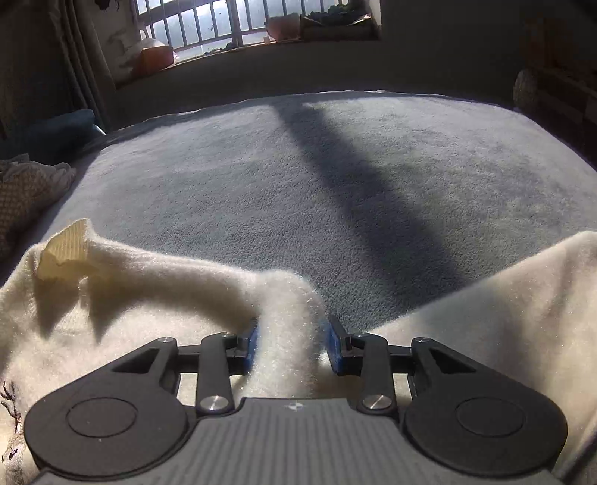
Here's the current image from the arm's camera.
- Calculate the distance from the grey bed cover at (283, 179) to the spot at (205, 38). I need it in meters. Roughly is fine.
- approx. 2.02m
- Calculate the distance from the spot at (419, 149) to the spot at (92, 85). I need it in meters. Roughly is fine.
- approx. 1.57m
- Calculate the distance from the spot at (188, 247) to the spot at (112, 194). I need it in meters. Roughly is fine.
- approx. 0.23m
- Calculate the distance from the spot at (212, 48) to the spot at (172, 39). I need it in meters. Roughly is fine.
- approx. 0.36m
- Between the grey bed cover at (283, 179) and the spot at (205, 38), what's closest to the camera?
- the grey bed cover at (283, 179)
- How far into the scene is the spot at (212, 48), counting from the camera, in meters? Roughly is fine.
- approx. 1.54m
